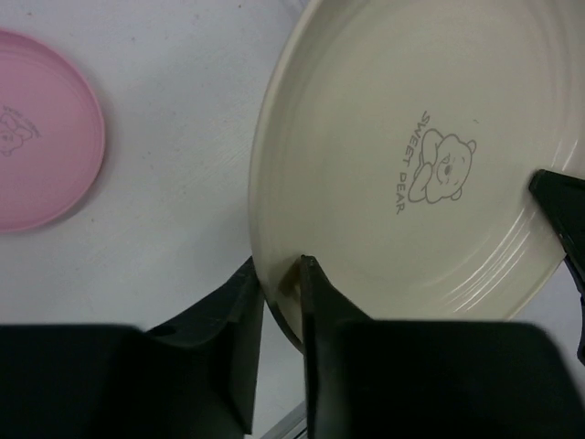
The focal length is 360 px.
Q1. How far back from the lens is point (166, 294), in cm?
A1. around 39.8 centimetres

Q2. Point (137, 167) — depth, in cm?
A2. around 38.8 centimetres

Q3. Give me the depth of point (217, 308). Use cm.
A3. around 8.9 centimetres

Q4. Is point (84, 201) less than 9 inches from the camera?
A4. no

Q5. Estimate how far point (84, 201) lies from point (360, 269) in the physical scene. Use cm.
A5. around 33.3 centimetres

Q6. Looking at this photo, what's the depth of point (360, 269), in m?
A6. around 0.169 metres

